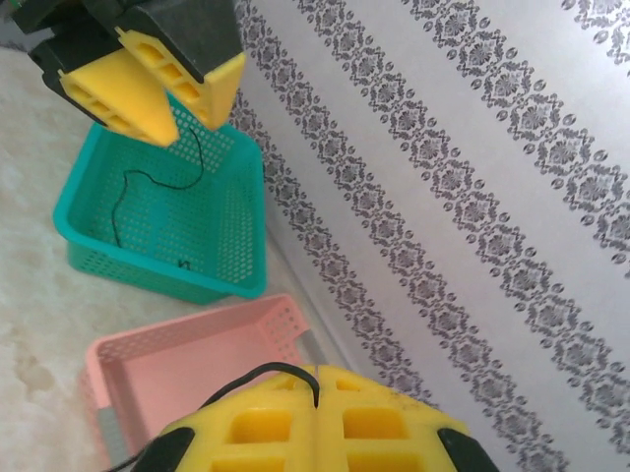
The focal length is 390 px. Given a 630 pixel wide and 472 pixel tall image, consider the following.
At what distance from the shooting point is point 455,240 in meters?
0.598

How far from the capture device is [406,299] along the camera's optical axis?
25.82 inches

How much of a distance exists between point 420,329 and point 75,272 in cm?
51.6

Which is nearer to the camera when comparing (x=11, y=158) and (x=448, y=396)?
(x=11, y=158)

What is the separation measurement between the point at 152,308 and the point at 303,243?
32.6cm

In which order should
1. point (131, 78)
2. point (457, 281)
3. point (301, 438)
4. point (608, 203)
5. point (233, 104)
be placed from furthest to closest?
point (233, 104)
point (457, 281)
point (608, 203)
point (131, 78)
point (301, 438)

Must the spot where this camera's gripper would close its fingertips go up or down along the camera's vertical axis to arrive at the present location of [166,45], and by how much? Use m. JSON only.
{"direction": "up", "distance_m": 0.117}

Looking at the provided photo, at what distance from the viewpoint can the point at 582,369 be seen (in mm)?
521

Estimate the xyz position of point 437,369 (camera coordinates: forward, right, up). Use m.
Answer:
(0.637, 0.202, -0.213)

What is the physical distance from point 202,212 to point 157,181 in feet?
0.291

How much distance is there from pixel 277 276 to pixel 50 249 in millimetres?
363

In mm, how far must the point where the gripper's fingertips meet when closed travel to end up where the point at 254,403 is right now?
25

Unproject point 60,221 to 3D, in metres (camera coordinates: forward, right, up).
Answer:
(0.388, -0.258, 0.019)

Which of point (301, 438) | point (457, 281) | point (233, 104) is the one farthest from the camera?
point (233, 104)

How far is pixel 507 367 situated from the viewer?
22.64 inches

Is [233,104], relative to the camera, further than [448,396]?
Yes

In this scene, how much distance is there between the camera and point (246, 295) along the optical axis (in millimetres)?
500

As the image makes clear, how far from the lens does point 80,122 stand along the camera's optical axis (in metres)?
0.615

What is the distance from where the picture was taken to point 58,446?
371 millimetres

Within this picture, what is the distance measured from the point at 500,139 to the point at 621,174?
5.91 inches

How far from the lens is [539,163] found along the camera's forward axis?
52.2cm

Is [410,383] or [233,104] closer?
[410,383]

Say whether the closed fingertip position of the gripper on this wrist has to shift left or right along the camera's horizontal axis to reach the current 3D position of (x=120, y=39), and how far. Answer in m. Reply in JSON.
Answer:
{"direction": "left", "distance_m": 0.085}

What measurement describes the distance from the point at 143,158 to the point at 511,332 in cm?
64.7

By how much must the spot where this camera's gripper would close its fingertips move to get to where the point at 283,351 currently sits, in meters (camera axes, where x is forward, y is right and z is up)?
(0.495, -0.050, -0.134)

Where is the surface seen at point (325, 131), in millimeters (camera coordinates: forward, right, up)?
(707, 18, 199)

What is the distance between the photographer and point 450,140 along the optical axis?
1.917 ft
